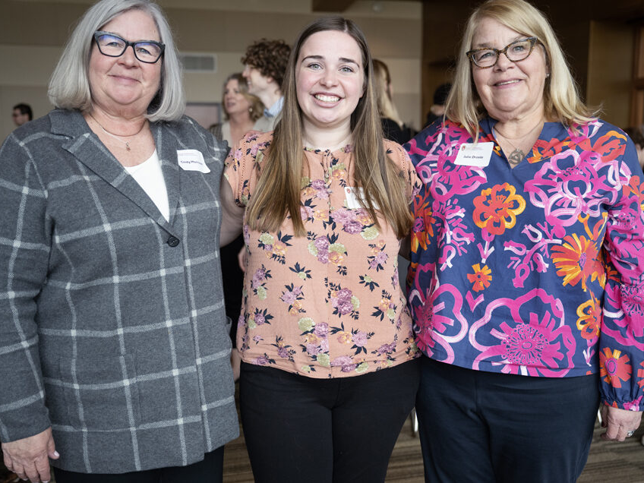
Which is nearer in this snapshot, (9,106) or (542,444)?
(542,444)

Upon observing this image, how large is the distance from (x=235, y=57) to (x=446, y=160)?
30.0ft

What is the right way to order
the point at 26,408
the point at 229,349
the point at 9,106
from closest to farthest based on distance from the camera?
the point at 26,408, the point at 229,349, the point at 9,106

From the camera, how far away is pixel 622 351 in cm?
155

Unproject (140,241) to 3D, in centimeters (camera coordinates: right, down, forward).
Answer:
(-44, 0, 136)

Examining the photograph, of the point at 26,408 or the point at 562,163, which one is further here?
the point at 562,163

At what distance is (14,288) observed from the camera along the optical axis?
1.28 meters

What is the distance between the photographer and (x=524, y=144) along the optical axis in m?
1.66

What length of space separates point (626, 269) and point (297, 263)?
2.94ft

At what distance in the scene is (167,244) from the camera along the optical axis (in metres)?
1.40

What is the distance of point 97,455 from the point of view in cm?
138

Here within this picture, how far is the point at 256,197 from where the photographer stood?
159 cm

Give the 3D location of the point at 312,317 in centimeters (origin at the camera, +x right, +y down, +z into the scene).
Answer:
(-3, 20, 151)

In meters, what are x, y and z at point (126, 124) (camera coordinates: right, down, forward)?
(-0.52, -0.31, 1.50)

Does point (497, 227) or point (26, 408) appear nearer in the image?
point (26, 408)

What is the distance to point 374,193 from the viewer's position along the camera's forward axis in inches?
62.4

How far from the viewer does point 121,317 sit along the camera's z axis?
1358 mm

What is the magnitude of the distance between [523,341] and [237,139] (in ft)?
9.30

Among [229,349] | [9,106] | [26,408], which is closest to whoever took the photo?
[26,408]

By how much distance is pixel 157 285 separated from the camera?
139 cm

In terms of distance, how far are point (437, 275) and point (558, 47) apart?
745 mm

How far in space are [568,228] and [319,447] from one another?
897mm

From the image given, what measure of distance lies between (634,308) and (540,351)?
286 mm
